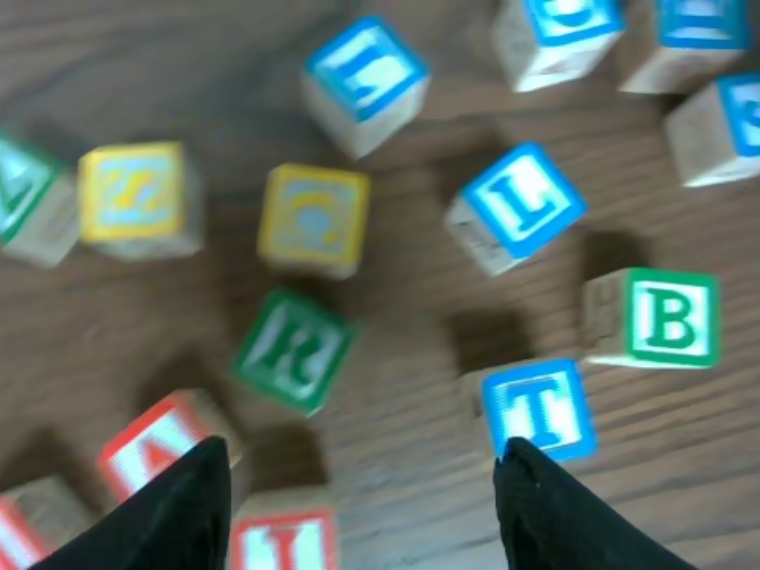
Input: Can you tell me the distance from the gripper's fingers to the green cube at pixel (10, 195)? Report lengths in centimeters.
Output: ~14.4 cm
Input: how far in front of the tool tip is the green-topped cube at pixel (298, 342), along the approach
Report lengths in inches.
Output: ~2.5 in
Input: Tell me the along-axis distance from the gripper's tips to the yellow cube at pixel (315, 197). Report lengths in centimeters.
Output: ~9.1 cm
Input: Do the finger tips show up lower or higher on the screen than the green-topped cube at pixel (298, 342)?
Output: lower
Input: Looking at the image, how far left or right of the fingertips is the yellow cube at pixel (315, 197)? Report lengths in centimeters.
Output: left: 1.3 cm
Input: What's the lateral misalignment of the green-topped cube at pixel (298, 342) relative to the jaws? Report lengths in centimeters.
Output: left: 1.8 cm
